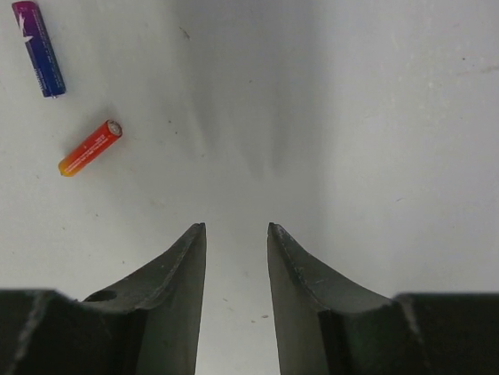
- I'm curious how wide the dark blue-purple battery at (27, 12) is.
- About 1 cm
- At what distance from the camera does the dark blue-purple battery at (27, 12) appear?
- About 16 cm
